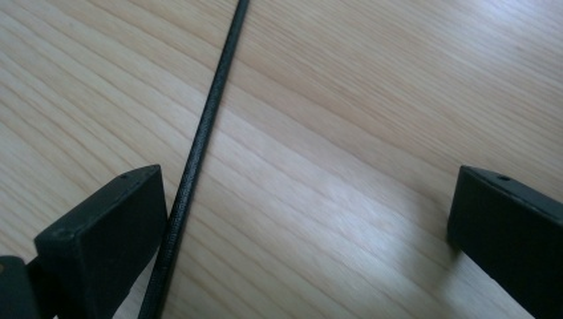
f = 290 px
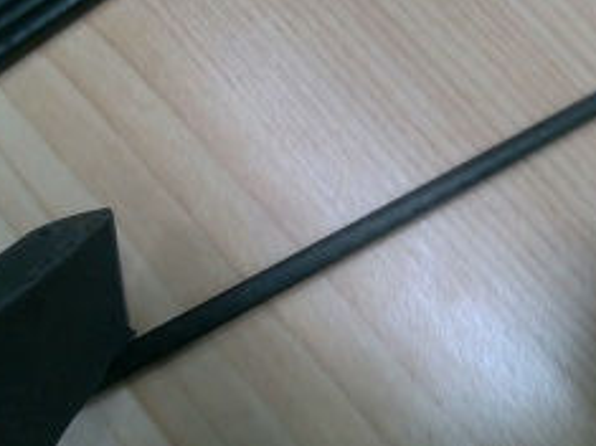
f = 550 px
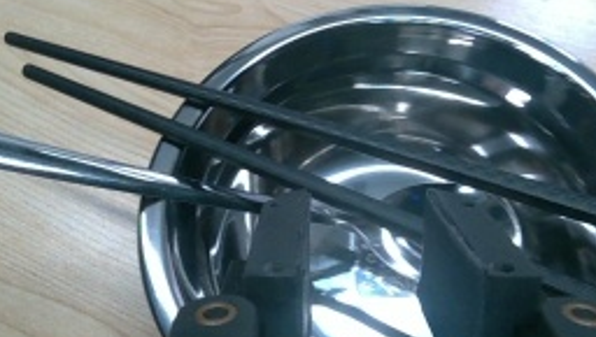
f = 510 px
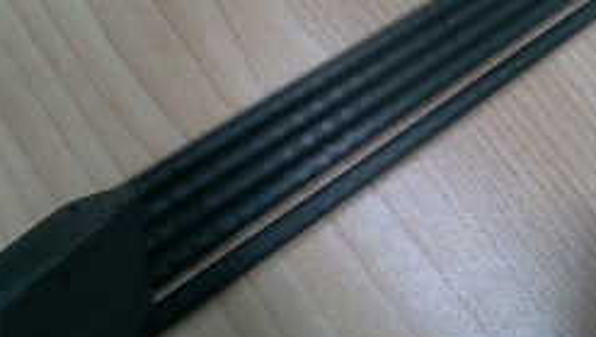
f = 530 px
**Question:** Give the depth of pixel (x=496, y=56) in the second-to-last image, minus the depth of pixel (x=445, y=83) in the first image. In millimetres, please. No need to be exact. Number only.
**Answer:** 41

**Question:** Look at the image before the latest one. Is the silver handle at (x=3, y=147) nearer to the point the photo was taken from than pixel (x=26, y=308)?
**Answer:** Yes

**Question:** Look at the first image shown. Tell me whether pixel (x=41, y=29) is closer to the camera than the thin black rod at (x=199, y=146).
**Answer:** No

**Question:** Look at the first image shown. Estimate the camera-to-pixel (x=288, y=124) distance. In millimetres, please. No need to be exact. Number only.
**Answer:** 109

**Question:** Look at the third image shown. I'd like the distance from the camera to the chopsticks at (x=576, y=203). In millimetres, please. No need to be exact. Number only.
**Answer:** 95

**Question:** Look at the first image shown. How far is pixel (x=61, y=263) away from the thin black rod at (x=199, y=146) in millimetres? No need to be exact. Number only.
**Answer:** 59

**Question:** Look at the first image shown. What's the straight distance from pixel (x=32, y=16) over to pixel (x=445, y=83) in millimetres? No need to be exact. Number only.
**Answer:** 184

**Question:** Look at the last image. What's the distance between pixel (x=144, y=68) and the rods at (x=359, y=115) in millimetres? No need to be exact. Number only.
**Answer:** 49

